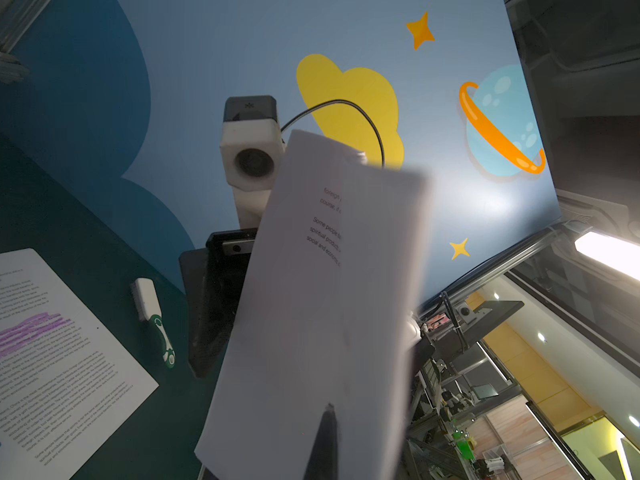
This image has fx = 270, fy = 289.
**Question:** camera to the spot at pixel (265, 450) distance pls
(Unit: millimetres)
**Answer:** 124 millimetres.

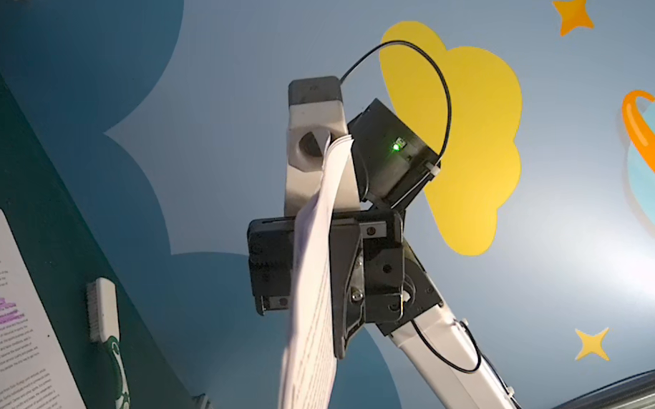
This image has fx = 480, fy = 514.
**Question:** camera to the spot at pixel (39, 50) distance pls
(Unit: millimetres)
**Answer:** 684 millimetres.

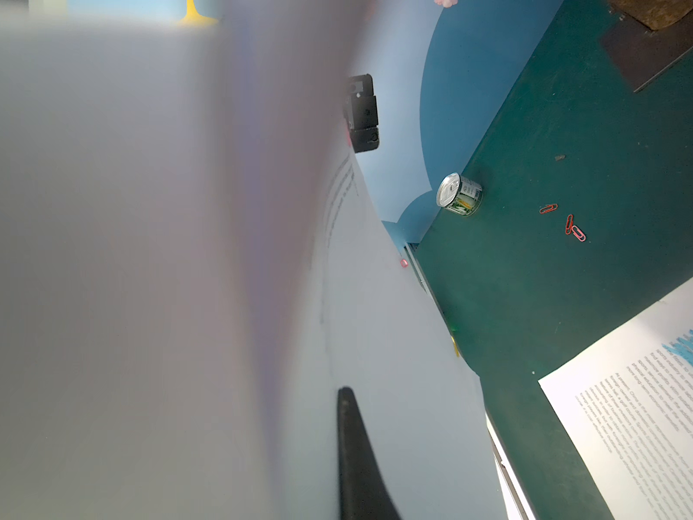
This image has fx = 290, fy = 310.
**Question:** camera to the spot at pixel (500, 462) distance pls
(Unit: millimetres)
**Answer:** 445 millimetres.

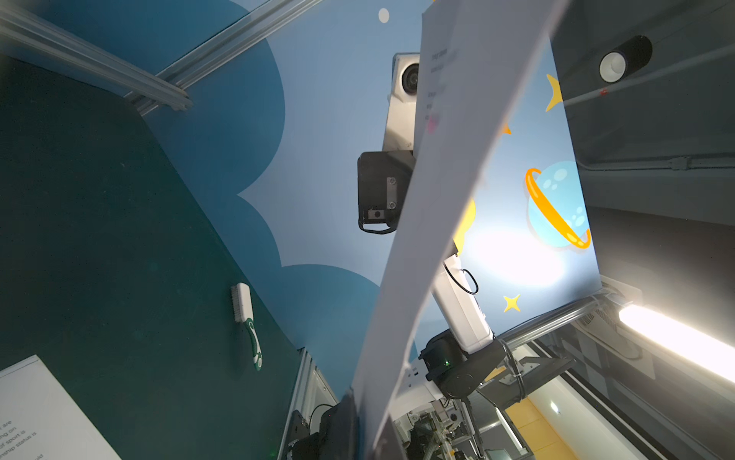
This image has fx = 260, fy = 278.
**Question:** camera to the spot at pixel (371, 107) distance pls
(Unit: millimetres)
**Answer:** 629 millimetres.

